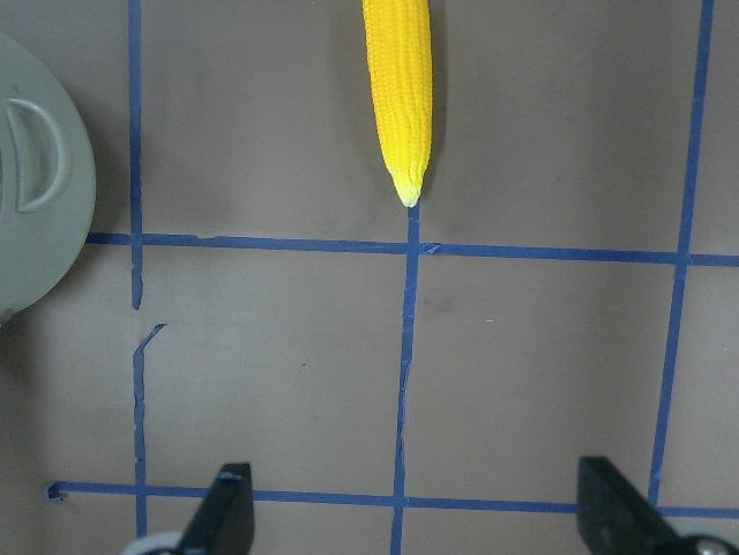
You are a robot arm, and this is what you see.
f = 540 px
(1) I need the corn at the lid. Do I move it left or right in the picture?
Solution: left
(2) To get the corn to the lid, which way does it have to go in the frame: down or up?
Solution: down
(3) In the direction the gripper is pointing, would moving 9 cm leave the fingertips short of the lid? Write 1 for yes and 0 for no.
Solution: 1
